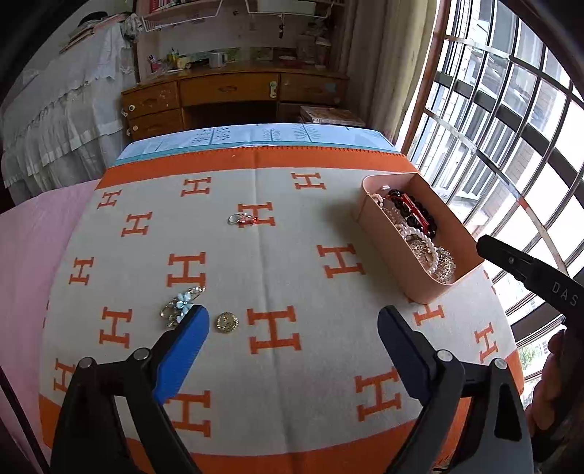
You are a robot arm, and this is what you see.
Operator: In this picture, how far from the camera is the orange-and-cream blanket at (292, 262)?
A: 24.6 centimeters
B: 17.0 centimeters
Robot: A: 24.6 centimeters
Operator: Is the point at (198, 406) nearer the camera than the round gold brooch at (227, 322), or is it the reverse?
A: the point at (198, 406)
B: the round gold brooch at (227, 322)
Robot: A: the point at (198, 406)
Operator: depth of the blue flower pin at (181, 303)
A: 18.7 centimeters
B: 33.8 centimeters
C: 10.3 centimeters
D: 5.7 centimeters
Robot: A: 18.7 centimeters
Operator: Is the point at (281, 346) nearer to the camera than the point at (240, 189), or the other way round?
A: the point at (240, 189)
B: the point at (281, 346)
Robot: B: the point at (281, 346)
